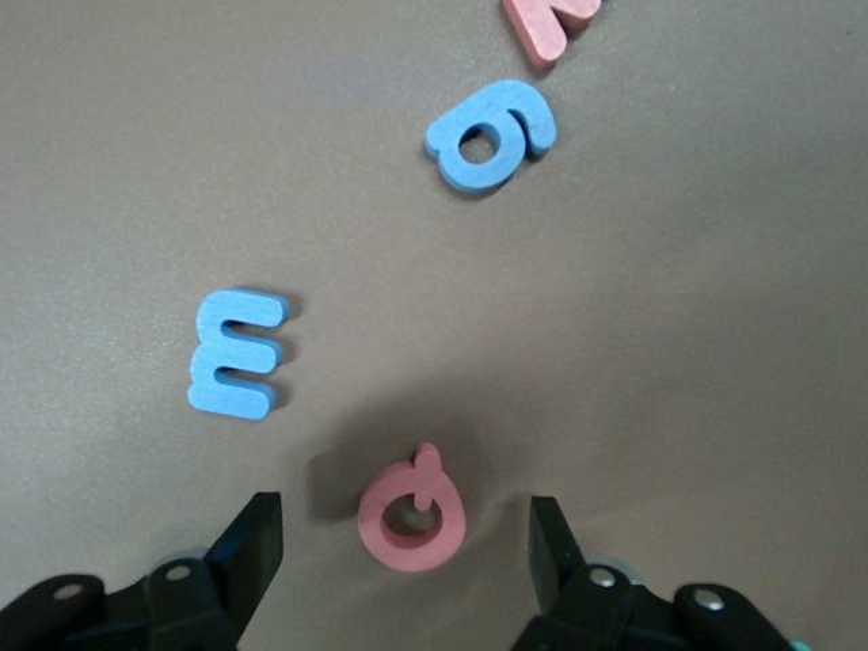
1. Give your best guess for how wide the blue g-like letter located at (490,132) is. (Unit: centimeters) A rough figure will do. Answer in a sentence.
Side to side, the width of the blue g-like letter located at (490,132) is about 2 centimeters.
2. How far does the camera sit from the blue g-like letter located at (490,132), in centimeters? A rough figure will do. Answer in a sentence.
The blue g-like letter located at (490,132) appears at a camera distance of 14 centimeters.
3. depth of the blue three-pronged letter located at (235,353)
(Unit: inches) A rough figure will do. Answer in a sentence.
The distance between the lens and the blue three-pronged letter located at (235,353) is 6 inches.
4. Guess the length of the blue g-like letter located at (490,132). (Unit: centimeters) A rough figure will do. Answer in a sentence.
End to end, the blue g-like letter located at (490,132) spans about 3 centimeters.
